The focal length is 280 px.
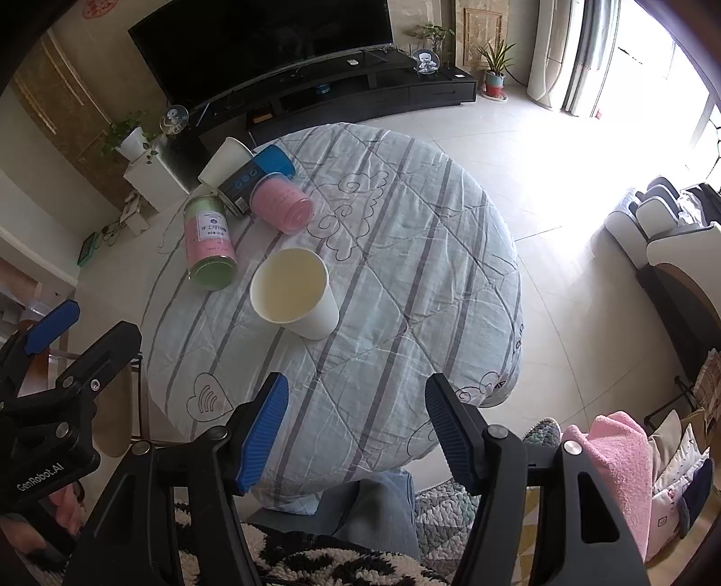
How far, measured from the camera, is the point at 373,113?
147.1cm

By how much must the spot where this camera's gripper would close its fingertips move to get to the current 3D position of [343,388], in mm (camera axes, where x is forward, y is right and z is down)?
(149, -13, 45)

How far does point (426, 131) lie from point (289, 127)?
0.84 meters

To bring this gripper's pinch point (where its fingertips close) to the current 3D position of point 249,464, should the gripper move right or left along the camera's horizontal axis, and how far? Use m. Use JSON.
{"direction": "left", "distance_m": 0.033}

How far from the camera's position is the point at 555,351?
2.924ft

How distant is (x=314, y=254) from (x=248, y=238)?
0.18m

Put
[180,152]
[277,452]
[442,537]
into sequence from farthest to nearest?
[180,152], [442,537], [277,452]

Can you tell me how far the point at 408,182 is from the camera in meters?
0.36

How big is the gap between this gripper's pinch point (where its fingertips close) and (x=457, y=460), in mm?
63

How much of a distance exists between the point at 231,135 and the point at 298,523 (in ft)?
7.27

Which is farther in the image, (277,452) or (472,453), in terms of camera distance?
(277,452)

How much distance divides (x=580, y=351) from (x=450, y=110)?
1.69 metres

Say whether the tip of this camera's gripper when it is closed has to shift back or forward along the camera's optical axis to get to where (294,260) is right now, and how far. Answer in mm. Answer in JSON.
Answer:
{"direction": "forward", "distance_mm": 115}

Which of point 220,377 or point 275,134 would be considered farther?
point 275,134

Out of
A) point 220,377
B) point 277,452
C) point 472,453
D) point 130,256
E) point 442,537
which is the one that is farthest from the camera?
point 130,256

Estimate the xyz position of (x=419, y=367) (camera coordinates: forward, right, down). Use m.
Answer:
(0.275, 0.066, 0.059)

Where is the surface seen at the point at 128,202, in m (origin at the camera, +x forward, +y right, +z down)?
(1.410, -1.650, -0.778)

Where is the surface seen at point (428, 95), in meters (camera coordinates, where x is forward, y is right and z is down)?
(1.395, 0.486, -1.416)

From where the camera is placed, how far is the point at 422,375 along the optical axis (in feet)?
0.89

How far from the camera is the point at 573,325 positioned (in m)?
0.91

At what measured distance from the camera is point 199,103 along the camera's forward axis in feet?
3.86

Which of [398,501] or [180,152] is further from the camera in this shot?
[180,152]

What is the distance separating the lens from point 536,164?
48.42 inches

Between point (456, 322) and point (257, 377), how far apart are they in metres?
0.23

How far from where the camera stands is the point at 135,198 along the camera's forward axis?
4.632ft

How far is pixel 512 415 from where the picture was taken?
2.768 feet

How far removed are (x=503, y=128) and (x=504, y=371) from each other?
1.87 m
